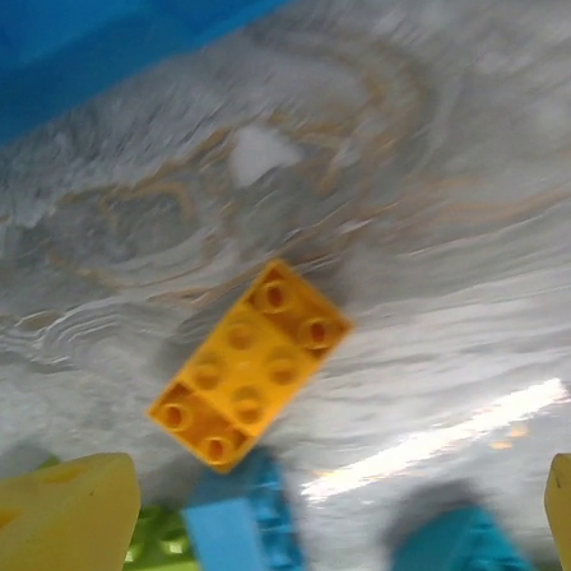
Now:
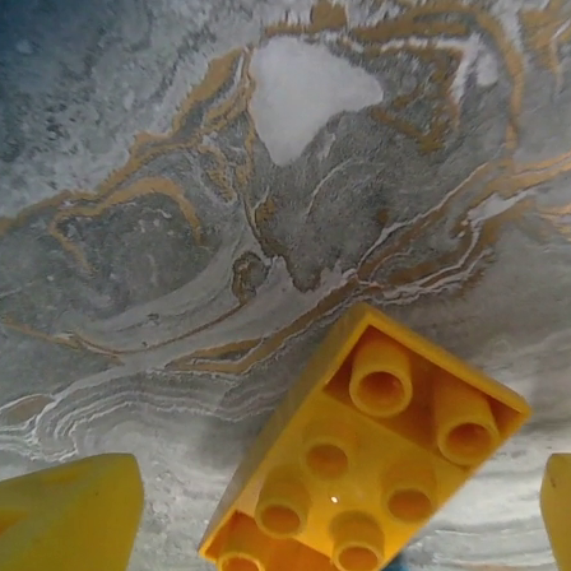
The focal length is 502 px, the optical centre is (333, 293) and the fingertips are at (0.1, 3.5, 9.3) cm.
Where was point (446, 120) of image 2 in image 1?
[329, 178]
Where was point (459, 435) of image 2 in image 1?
[314, 333]
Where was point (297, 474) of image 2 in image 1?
[219, 357]
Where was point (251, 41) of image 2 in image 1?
[238, 124]
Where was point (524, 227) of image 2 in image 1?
[366, 239]
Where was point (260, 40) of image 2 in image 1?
[242, 124]
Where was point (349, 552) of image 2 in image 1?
[243, 414]
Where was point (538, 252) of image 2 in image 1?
[372, 255]
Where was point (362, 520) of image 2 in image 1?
[253, 392]
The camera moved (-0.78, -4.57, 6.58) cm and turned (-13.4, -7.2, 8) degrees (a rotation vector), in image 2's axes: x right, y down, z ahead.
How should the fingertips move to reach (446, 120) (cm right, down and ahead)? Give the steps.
Match in image 1: (329, 178)
Lens distortion: small
With the camera's turn undone = (329, 178) rotated by (13.4, 7.2, -8) degrees = (369, 41)
Shift in y = 41 - 120 = -79 px
Pixels from centre = 41 - 293 = -252 px
Depth = (focal length * move down - pixels from centre * move ahead) / shift = (502 * (-4.57) - (-252) * 6.58) / (-79) = (-2294.14 - (-1658.16)) / (-79) = -635.98 / (-79) = 8.1 cm
Right of the camera = (x - centre x) * depth / focal length = (446 - 333) * 8.1 / 502 = 1.8 cm
Down from the camera = (y - centre y) * depth / focal length = (120 - 293) * 8.1 / 502 = -2.8 cm
From the fingertips = (right, down, depth) - fingertips = (1.8, -2.8, 8.1) - (0.1, 3.5, 9.3) = (1.7, -6.3, -1.2) cm
Between the fingers? no
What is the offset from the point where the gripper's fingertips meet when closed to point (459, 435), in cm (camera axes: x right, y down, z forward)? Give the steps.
Match in image 1: (314, 333)
Lens distortion: small
With the camera's turn undone = (314, 333) rotated by (13.4, 7.2, -8) degrees = (375, 213)
Shift in y = 213 - 435 = -222 px
Pixels from centre = 213 - 293 = -80 px
Depth = (focal length * move down - pixels from centre * move ahead) / shift = (502 * (-4.57) - (-80) * 6.58) / (-222) = (-2294.14 - (-526.4)) / (-222) = -1767.74 / (-222) = 8.0 cm
Right of the camera = (x - centre x) * depth / focal length = (459 - 333) * 8.0 / 502 = 2.0 cm
Down from the camera = (y - centre y) * depth / focal length = (435 - 293) * 8.0 / 502 = 2.3 cm
From the fingertips = (right, down, depth) - fingertips = (2.0, 2.3, 8.0) - (0.1, 3.5, 9.3) = (1.9, -1.2, -1.3) cm
Between the fingers? maybe
